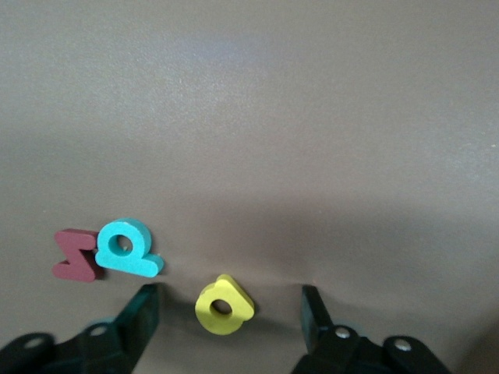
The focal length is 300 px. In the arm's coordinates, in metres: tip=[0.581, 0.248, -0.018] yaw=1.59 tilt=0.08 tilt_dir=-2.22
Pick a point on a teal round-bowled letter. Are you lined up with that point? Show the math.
Teal round-bowled letter: pixel (125, 248)
Where the gripper would land: (231, 297)
Offset right in the image ≈ -0.052 m
Offset up in the image ≈ 0.031 m
Image right, in the arm's axes = (cos(yaw), sin(yaw)) = (cos(1.59), sin(1.59)) = (-0.019, 1.000)
Image up, in the arm's axes = (-sin(yaw), cos(yaw)) = (-1.000, -0.019)
Move = offset right × image right + offset up × image up = -0.052 × (-0.019, 1.000) + 0.031 × (-1.000, -0.019) = (-0.030, -0.053) m
Goal = tip + move = (0.581, 0.248) + (-0.030, -0.053) = (0.551, 0.195) m
Length of the move = √((-0.030)² + (-0.053)²) = 0.061 m
Lined up (within 0.02 m)? 0.061 ≥ 0.02, so no
